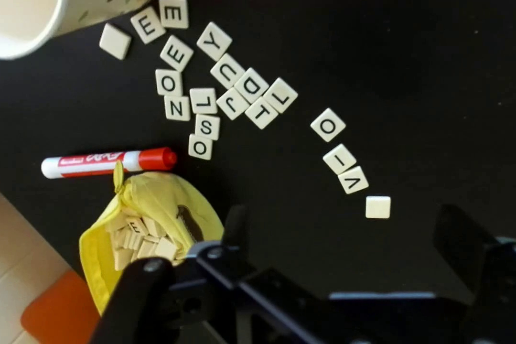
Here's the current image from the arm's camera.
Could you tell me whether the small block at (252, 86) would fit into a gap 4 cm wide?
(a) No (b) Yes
b
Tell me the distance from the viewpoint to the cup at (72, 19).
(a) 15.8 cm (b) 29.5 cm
a
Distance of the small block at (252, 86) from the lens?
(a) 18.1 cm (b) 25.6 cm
b
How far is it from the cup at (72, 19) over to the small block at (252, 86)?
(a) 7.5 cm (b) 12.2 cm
b
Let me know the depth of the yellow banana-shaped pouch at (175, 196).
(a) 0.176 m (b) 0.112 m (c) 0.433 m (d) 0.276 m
d
